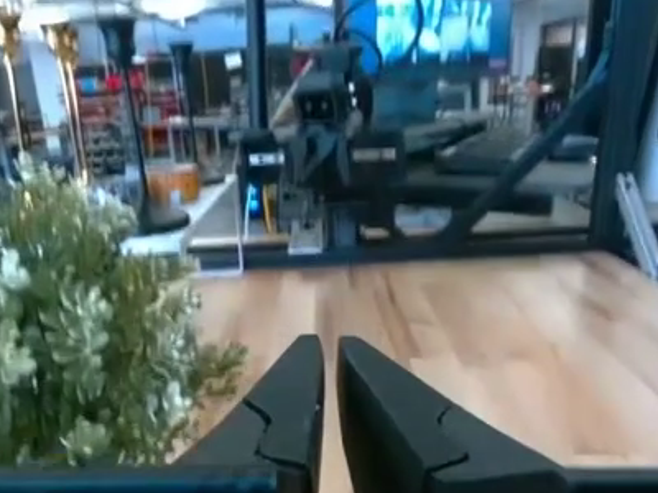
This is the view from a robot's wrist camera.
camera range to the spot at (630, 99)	63 centimetres
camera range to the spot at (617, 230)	67 centimetres
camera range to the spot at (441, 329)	51 centimetres
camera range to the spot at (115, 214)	23 centimetres
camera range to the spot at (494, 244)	70 centimetres
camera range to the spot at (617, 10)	60 centimetres
